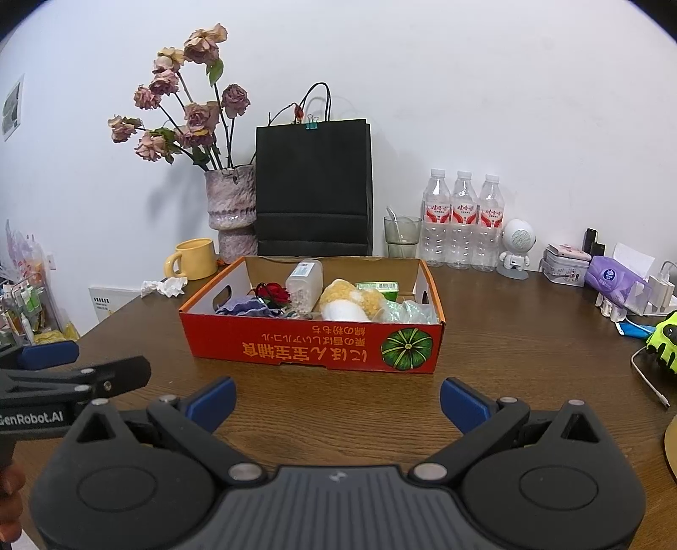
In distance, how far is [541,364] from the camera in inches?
14.25

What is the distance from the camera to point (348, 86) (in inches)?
23.65

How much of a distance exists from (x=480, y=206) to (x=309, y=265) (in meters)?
0.405

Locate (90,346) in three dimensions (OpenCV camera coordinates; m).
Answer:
(-0.434, 0.072, 0.417)

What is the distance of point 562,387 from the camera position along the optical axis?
0.316 m

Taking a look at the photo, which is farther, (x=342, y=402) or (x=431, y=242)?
(x=431, y=242)

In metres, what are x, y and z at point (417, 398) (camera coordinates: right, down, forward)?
(0.085, 0.103, 0.325)

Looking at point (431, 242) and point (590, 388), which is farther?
point (431, 242)

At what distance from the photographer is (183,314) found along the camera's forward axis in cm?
36.6

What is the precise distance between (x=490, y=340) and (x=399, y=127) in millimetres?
504

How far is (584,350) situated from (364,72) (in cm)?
71.6

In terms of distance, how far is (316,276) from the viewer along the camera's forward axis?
51.8 centimetres

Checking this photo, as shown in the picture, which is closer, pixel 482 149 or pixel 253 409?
pixel 253 409

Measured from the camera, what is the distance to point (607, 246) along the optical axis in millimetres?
601

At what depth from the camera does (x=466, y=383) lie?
0.344 meters

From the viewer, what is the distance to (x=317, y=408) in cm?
31.8

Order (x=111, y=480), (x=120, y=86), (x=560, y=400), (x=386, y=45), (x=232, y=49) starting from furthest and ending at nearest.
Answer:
(x=120, y=86) > (x=232, y=49) > (x=386, y=45) > (x=560, y=400) > (x=111, y=480)

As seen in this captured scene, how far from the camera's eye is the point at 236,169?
634mm

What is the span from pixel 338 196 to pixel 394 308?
0.329m

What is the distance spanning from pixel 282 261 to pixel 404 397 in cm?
33.9

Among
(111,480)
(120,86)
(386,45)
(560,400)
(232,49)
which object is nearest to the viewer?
(111,480)

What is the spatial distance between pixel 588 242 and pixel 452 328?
0.517 meters

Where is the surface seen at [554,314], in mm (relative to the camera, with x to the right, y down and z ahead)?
(400, 18, 487)
